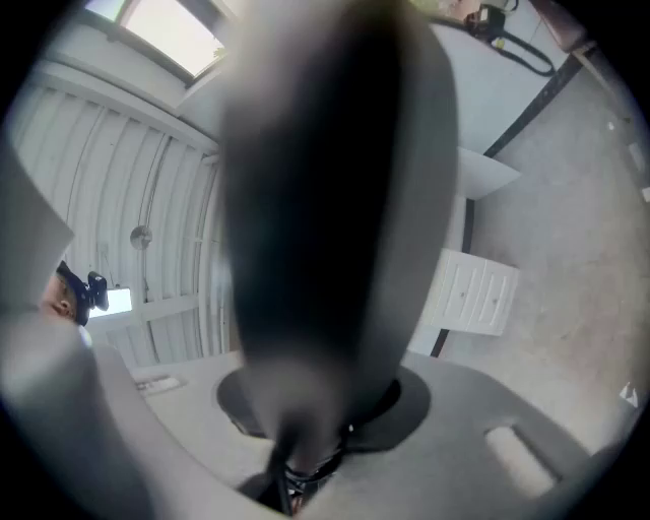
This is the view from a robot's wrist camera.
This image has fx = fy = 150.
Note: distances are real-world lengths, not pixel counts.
The spot at pixel (x=436, y=336) lies at a distance from the spot at pixel (x=428, y=308) of about 86.1 cm.
The spot at pixel (x=459, y=207) sits deeper in the scene than the spot at pixel (x=428, y=308), by 35.5 cm.
Seen from the camera, the spot at pixel (x=460, y=270) lies at a depth of 59.9 cm.
The spot at pixel (x=208, y=161) lies at roughly 140.1 cm from the camera.
In this image, the depth of the spot at pixel (x=436, y=336) is roughly 115.8 cm.
The camera is separated from the spot at pixel (x=209, y=184) by 156.7 cm.
The photo places the spot at pixel (x=201, y=322) at a depth of 156.1 cm.
A string stretched from the spot at pixel (x=460, y=270) to the spot at pixel (x=208, y=161) would measure 255.3 cm.
